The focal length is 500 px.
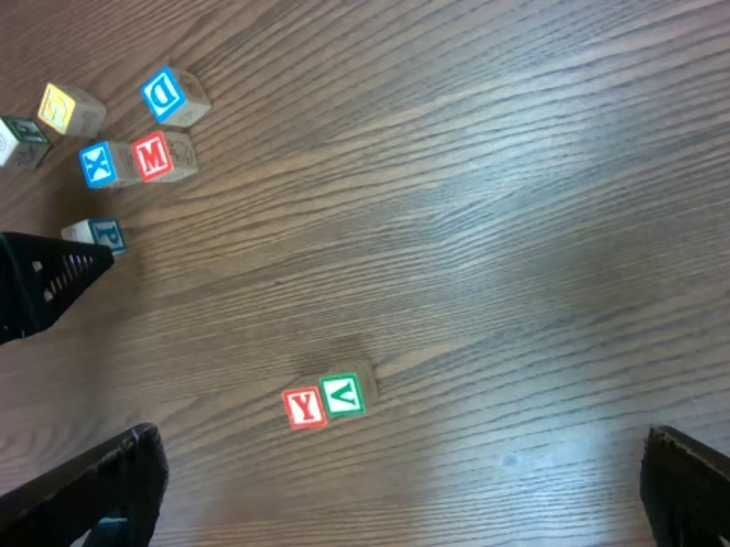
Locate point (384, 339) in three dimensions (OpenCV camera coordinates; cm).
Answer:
(1.5, 4.9, 36.6)

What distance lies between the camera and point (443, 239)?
337 mm

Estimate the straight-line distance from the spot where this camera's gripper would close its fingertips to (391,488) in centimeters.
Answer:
32.1

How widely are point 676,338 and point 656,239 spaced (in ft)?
0.210

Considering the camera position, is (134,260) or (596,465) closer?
(596,465)

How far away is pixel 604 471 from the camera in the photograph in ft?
1.065

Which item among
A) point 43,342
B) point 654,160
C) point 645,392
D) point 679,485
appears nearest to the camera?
point 679,485

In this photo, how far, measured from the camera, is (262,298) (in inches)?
15.63

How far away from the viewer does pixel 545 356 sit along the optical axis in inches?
12.84

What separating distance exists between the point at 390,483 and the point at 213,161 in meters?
0.286

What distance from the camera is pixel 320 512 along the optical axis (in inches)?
16.29

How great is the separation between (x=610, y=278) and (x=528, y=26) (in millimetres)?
166

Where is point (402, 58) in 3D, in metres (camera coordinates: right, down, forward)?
(0.026, -0.144, 0.327)

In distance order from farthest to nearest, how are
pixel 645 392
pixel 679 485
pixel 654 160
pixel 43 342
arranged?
pixel 43 342 > pixel 645 392 > pixel 654 160 > pixel 679 485

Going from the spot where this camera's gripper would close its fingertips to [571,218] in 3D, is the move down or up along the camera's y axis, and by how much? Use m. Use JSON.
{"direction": "up", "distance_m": 0.070}

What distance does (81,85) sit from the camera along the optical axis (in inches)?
16.70

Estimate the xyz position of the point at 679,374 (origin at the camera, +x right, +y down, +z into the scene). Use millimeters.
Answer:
(199, 64, 298)

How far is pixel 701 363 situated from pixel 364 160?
0.257m

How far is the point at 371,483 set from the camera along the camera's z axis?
1.285ft

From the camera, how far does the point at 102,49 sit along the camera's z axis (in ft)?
1.347

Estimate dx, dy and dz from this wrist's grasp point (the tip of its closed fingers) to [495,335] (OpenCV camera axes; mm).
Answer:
(84, 8, 241)

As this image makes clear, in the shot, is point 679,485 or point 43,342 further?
point 43,342

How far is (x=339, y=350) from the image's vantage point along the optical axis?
0.381 m

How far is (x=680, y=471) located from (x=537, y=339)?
0.256 m

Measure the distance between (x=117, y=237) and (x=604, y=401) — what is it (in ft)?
1.313

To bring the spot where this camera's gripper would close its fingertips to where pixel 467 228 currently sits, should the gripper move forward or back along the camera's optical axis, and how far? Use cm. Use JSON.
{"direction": "forward", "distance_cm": 23.6}

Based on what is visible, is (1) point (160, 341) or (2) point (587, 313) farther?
(1) point (160, 341)
